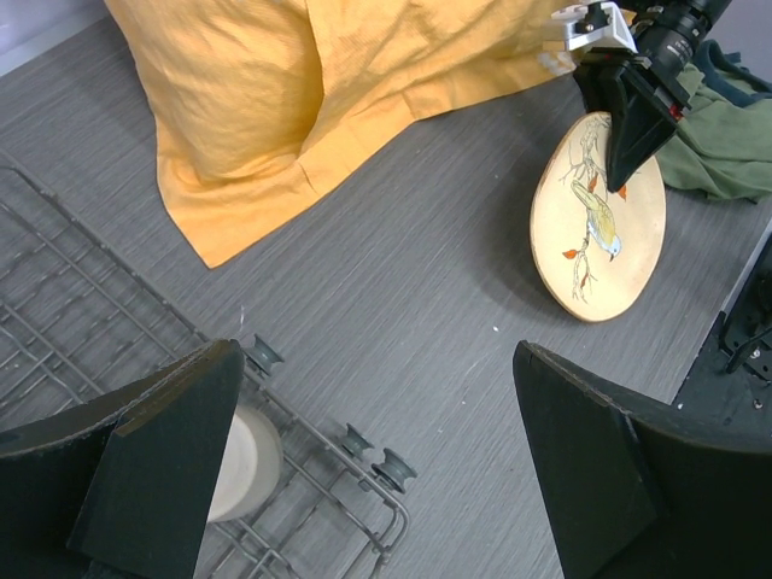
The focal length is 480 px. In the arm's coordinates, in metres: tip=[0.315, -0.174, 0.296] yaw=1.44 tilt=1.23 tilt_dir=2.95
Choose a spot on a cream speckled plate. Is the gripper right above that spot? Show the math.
Cream speckled plate: pixel (596, 238)
Where the gripper would land: (323, 422)
Offset right in the picture ≈ 0.262 m
Offset up in the picture ≈ 0.180 m
Picture right, in the arm's axes = (cos(yaw), sin(yaw)) = (cos(1.44), sin(1.44)) = (0.130, 0.991)
Picture up, in the arm's axes = (-sin(yaw), cos(yaw)) = (-0.991, 0.130)
Move = offset right · picture right + offset up · picture up = 0.262 · (0.130, 0.991) + 0.180 · (-0.991, 0.130) = (-0.144, 0.283) m
Target = tip + move = (0.315, -0.174) + (-0.144, 0.283) = (0.171, 0.109) m
Distance to move = √((-0.144)² + 0.283²) = 0.318 m
Lined up (within 0.02 m)? 0.318 ≥ 0.02, so no
